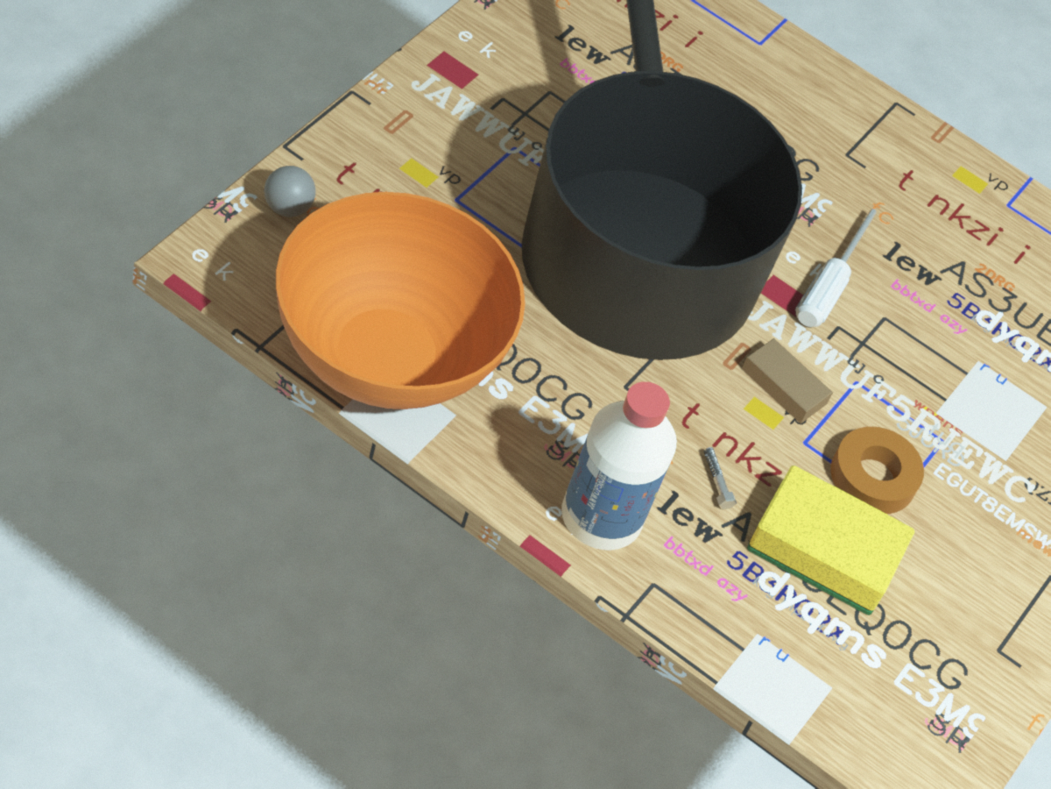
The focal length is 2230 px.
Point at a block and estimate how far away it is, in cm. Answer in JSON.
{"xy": [786, 380], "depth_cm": 172.0}
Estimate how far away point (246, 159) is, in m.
2.571
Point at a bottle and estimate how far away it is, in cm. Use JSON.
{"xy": [620, 469], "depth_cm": 153.8}
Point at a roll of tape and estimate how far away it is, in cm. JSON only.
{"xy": [883, 452], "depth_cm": 170.4}
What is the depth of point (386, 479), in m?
2.348
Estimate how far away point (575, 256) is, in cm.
167.2
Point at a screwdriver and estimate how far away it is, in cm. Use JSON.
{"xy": [828, 283], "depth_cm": 178.0}
